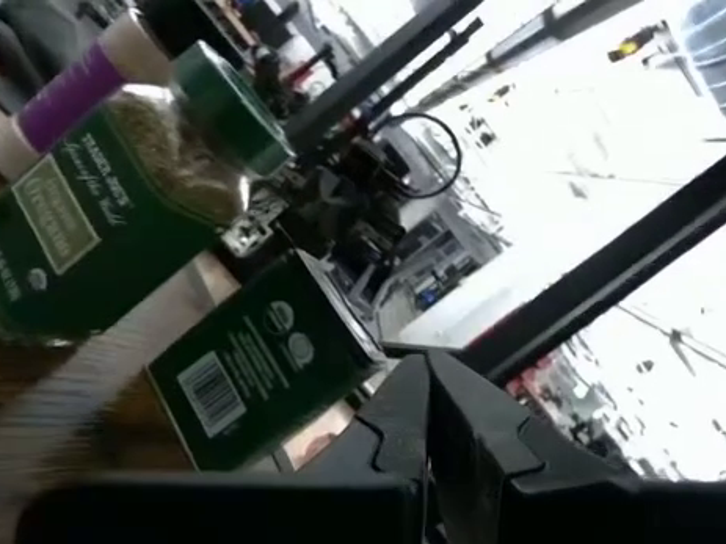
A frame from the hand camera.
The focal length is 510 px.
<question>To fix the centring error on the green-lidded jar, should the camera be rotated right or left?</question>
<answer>left</answer>
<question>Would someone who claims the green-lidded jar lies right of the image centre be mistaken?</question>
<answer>yes</answer>
